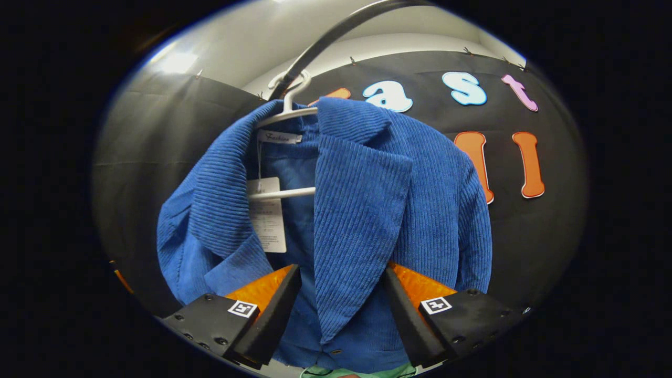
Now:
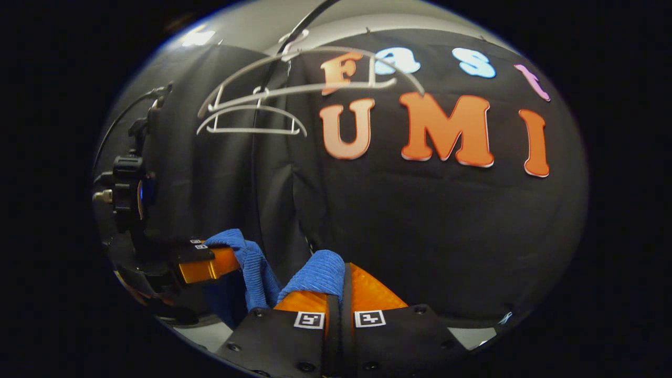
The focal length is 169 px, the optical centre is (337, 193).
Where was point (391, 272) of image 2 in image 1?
hidden
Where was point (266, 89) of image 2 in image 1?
hidden
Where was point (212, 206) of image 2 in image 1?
hidden
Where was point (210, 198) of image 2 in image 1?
hidden
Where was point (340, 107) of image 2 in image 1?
hidden
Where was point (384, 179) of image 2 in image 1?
hidden
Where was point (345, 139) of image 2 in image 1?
hidden
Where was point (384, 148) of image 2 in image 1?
hidden
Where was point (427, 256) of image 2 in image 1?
hidden
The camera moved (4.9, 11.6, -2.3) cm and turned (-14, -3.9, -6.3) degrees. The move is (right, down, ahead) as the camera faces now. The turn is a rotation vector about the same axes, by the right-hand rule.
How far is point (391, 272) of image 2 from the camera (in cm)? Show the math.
Same point in image 1: hidden, so can't triangulate
Depth by eye: about 73.2 cm
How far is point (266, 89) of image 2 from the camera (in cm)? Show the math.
Same point in image 1: hidden, so can't triangulate
Depth by eye: about 91.6 cm
